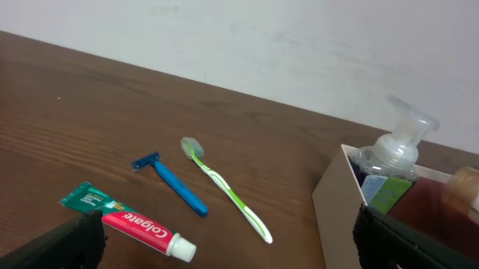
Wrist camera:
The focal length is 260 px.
Would the right arm have the shorter reach to the toothpaste tube, if arms stood at the photo's left and right edges?
no

After mirroring the image top-to-bottom, on which side of the gripper, left or right, would the toothpaste tube sit?
left

Relative to the soap bottle at x=387, y=160, which way, left or right in the camera view, is the gripper's sideways misalignment?
left

After spinning the image half a turn, is the soap bottle at x=387, y=160 on the left-hand side?
yes

